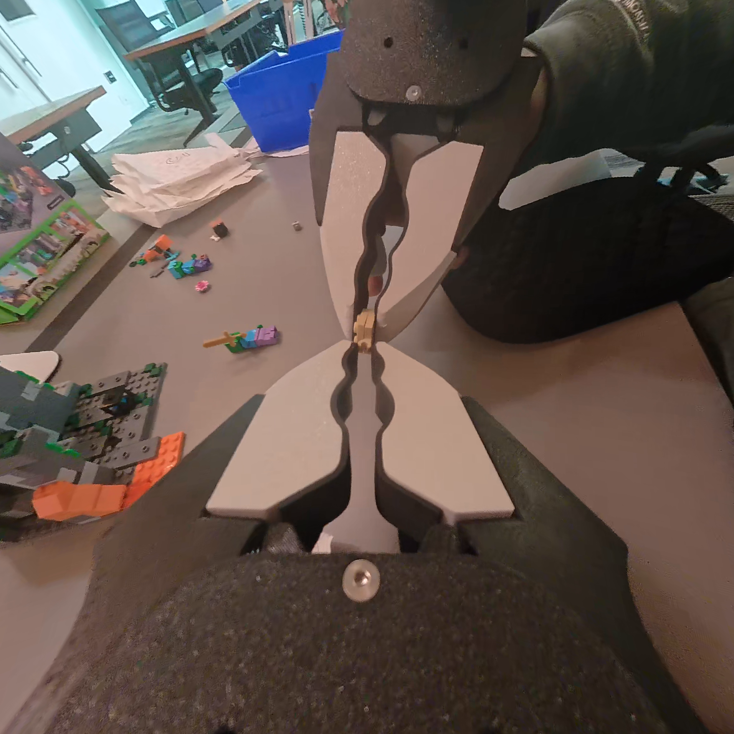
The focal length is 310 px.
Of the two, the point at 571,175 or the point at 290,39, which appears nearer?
the point at 571,175

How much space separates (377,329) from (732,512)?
17.5 cm

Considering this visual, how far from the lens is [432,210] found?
13.1 cm

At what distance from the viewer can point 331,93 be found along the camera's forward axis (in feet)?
0.449

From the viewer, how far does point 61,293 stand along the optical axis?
418 millimetres

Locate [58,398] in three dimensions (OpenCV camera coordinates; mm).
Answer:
(-259, 26, 260)

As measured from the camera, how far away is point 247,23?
261.3cm

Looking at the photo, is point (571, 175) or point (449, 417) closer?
point (449, 417)

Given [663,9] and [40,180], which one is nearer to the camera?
[663,9]

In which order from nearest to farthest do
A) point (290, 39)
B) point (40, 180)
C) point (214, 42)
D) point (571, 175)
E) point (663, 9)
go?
point (663, 9) → point (571, 175) → point (40, 180) → point (290, 39) → point (214, 42)

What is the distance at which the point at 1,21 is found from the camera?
3322 mm

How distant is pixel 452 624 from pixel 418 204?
138mm

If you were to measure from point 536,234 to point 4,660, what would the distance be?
0.426m

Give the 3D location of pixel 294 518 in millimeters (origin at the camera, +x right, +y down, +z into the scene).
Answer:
(-15, 32, 65)

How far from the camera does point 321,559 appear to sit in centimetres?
5.1

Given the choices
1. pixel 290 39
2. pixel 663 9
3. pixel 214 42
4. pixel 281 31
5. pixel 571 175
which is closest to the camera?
pixel 663 9

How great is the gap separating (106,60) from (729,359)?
6942 millimetres

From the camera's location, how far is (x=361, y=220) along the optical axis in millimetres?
139

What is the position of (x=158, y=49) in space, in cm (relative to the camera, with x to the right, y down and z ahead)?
(-148.4, -226.1, 220.7)

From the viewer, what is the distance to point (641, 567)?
13.2 centimetres

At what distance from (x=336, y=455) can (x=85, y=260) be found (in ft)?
1.932

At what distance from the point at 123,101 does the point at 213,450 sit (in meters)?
6.732

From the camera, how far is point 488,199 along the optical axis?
0.125m
